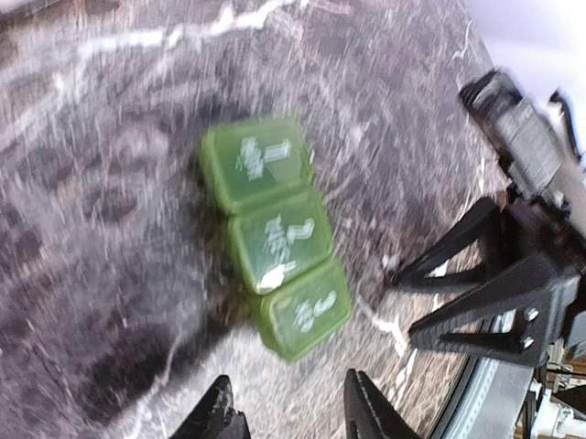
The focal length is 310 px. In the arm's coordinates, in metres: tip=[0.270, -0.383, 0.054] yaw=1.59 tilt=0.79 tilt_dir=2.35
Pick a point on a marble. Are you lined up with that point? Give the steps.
Marble: at (123, 317)
Spot straight below the gripper: (238, 356)
Gap right in the image ≈ -0.047 m
Gap up in the image ≈ 0.021 m
Image right, in the arm's axes = (cos(yaw), sin(yaw)) = (cos(1.59), sin(1.59)) = (-0.019, 1.000)
Image up, in the arm's axes = (-sin(yaw), cos(yaw)) = (-1.000, -0.019)
Move = gap right × image right + gap up × image up = -0.047 × (-0.019, 1.000) + 0.021 × (-1.000, -0.019) = (-0.020, -0.047) m
Goal = tip + move = (0.270, -0.383) + (-0.020, -0.047) = (0.250, -0.430) m
Length of the move = √((-0.020)² + (-0.047)²) = 0.051 m
Lined up (within 0.02 m)? 0.051 ≥ 0.02, so no
